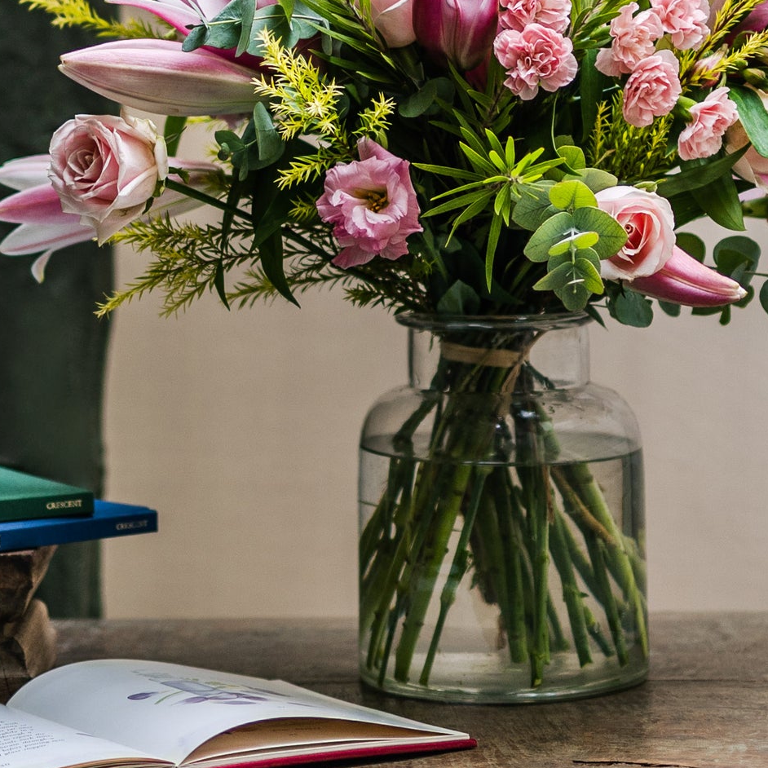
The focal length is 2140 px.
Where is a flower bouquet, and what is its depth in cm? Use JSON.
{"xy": [478, 130], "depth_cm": 112.8}
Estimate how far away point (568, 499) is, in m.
1.19
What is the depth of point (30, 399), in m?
1.58
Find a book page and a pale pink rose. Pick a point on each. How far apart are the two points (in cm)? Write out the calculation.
Book page: pixel (180, 704), depth: about 111.2 cm
Pale pink rose: pixel (107, 169), depth: about 107.0 cm
Gap in the image plane: about 27.8 cm
Depth gap = 111.2 - 107.0 = 4.2 cm
Straight-line distance = sqrt(gap in the image plane^2 + depth gap^2) = sqrt(27.8^2 + 4.2^2) = 28.1 cm
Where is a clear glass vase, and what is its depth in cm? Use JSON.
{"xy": [500, 518], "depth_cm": 117.9}
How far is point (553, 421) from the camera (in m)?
1.20
